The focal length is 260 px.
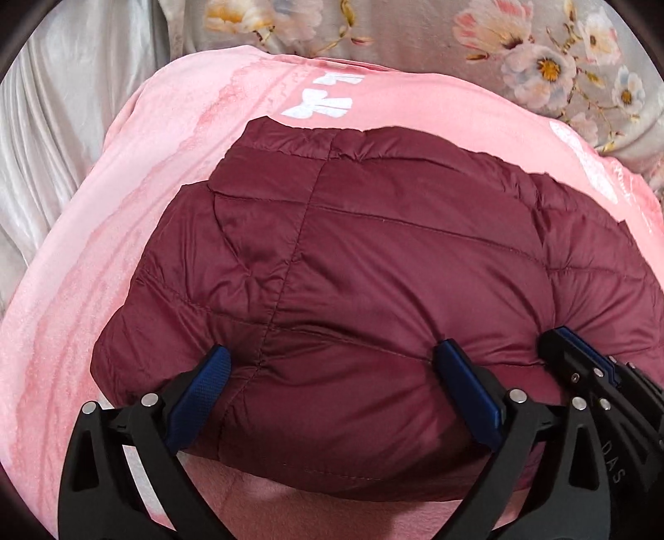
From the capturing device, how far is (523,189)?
0.509 feet

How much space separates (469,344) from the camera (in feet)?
0.34

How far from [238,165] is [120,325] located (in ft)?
0.43

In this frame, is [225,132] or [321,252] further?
[225,132]

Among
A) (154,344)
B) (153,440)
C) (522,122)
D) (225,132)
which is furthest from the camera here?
(522,122)

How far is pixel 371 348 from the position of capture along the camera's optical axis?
0.10m

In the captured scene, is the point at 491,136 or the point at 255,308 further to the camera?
the point at 491,136

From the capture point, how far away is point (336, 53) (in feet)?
1.37

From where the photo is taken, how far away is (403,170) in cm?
15.1

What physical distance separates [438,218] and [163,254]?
0.16m

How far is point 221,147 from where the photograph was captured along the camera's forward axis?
0.27m

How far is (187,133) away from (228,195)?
262 mm

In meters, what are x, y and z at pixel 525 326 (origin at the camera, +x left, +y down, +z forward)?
(-0.105, 0.031, 0.106)

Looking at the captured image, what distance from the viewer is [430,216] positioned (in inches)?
5.23

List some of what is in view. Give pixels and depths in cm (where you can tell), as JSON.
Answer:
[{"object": "pink blanket", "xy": [83, 266]}, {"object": "maroon puffer jacket", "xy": [374, 266], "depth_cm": 11.6}]

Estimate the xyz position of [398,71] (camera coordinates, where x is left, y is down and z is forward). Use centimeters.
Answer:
(-15.1, -44.9, 43.6)

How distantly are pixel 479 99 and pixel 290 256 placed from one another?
503 mm

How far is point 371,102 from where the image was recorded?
0.35 meters
